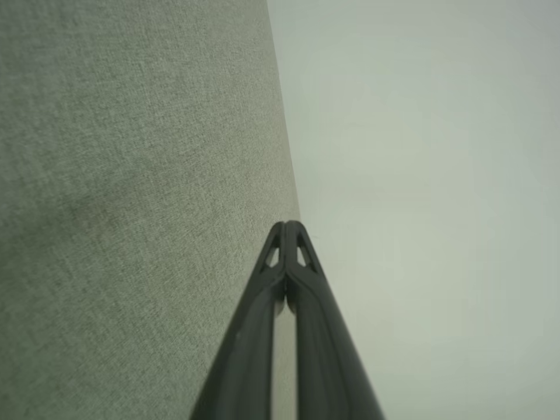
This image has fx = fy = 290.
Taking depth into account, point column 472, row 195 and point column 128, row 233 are 48 centimeters apart.
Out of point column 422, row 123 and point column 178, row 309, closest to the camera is point column 178, row 309.
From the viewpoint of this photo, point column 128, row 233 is 13 centimeters away.
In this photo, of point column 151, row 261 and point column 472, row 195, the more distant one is point column 472, row 195.
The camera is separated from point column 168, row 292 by 15 centimeters.
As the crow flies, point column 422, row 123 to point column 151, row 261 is 41 centimeters.
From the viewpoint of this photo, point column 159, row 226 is 15 centimeters away.
